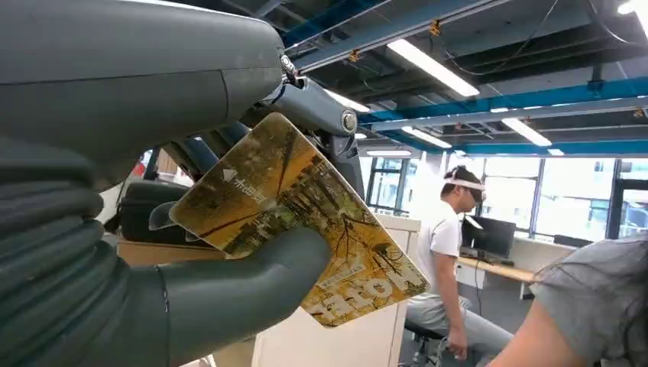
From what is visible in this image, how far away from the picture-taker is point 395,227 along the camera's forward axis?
39.5 cm

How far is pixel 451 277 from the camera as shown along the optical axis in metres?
1.40

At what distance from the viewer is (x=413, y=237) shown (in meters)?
0.41

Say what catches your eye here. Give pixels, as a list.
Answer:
- card [290, 218]
